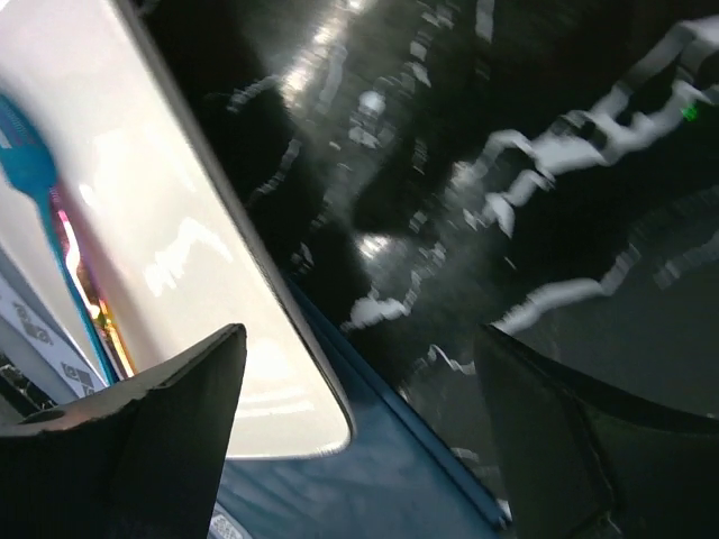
### How far apart are the fingertips and the blue fork?
(A) 15 inches
(B) 7 inches
(B) 7 inches

